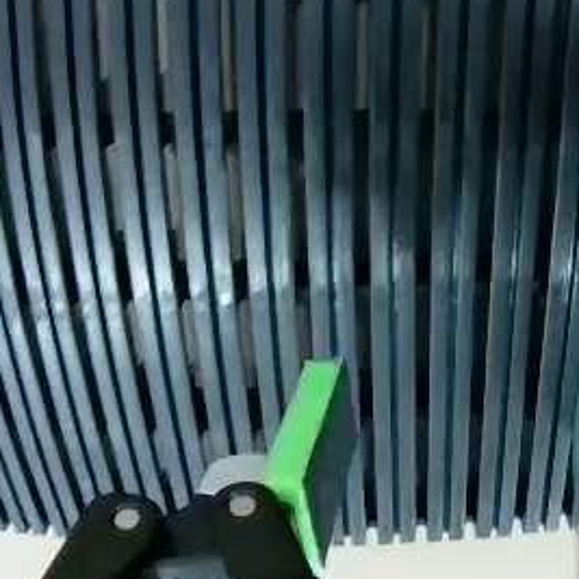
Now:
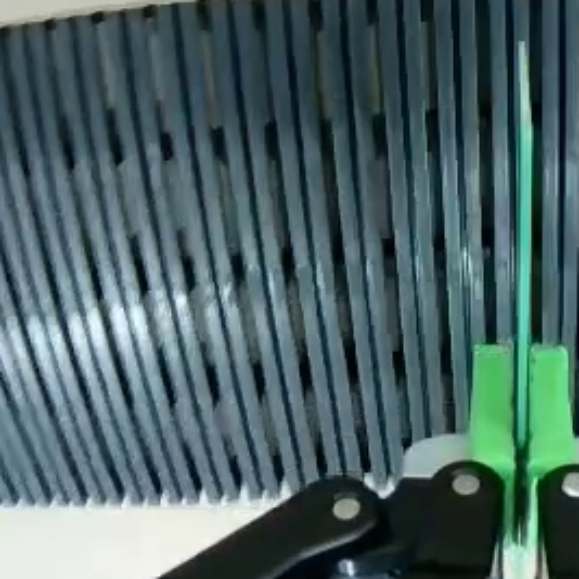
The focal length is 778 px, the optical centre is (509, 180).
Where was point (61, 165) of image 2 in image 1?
[41, 142]
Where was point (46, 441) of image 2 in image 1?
[12, 455]
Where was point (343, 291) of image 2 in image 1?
[364, 315]
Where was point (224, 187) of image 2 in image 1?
[232, 183]
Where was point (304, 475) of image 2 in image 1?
hidden
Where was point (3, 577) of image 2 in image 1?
out of view
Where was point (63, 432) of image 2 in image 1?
[31, 448]
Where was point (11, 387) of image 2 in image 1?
out of view
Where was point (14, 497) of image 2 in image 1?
out of view
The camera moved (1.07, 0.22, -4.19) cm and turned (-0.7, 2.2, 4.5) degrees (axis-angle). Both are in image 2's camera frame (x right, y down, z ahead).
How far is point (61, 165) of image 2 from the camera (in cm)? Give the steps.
Same point in image 1: (41, 142)
Lens distortion: too large to triangulate
Estimated depth ~ 20.8 cm
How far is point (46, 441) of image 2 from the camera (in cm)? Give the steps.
Same point in image 1: (12, 455)
Lens distortion: too large to triangulate
Estimated depth ~ 24.0 cm
